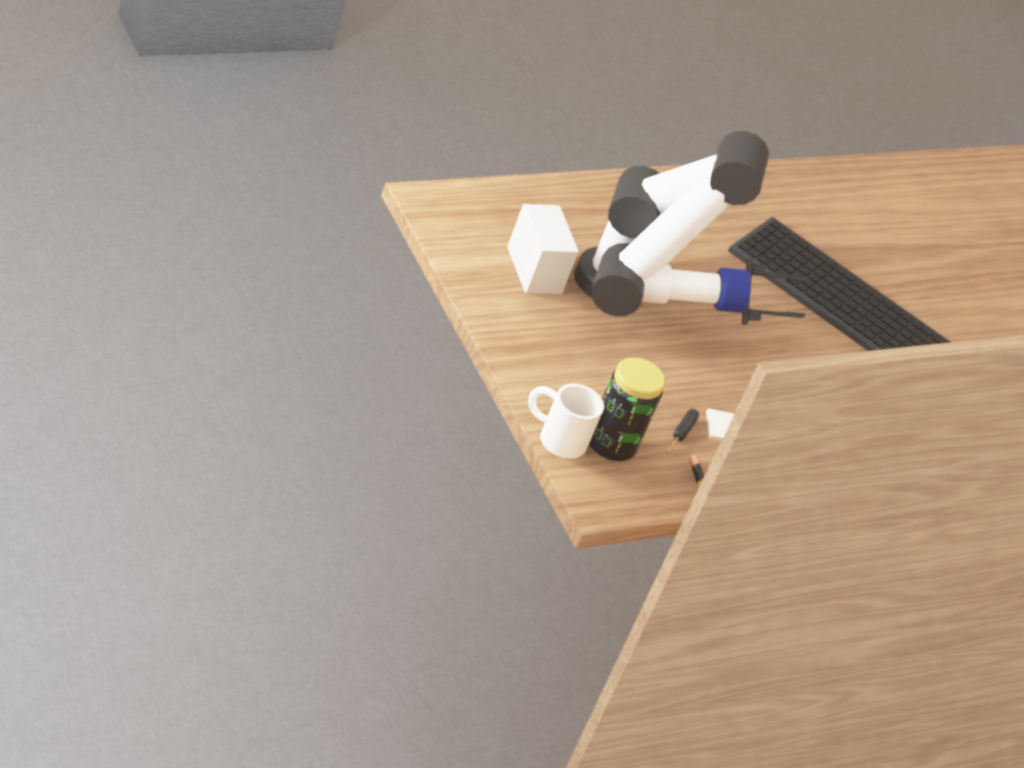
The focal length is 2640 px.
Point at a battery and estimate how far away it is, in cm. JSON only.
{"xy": [696, 469], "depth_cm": 378.6}
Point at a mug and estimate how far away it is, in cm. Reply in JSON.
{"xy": [568, 419], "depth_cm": 369.8}
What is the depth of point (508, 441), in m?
4.867
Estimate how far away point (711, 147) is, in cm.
572.7
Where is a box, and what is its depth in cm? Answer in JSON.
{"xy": [542, 249], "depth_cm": 392.7}
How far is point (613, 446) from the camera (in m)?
3.741
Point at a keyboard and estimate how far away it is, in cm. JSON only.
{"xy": [833, 290], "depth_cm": 417.8}
